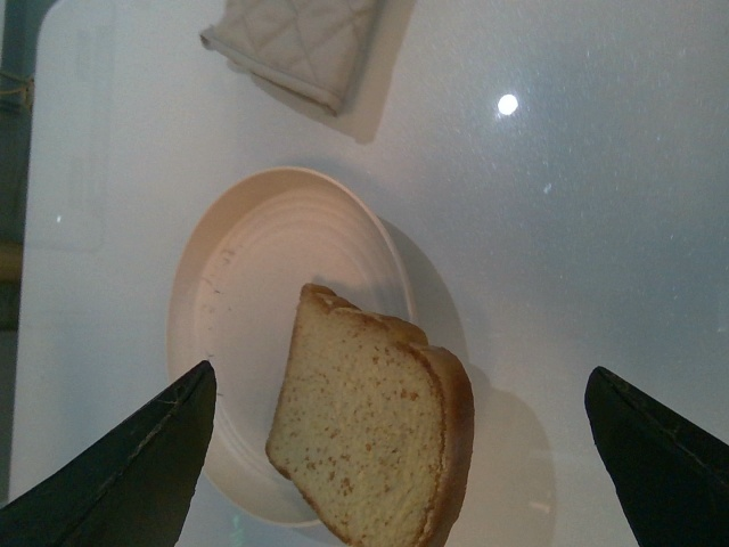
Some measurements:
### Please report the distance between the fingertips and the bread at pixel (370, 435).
Close to 122 mm.

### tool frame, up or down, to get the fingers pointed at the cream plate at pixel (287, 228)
It's down in the gripper's frame.

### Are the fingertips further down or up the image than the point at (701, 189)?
In the image, the fingertips appear further down.

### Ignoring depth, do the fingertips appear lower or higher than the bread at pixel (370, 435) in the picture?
The fingertips are higher in the picture.

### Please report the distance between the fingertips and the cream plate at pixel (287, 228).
Close to 229 mm.

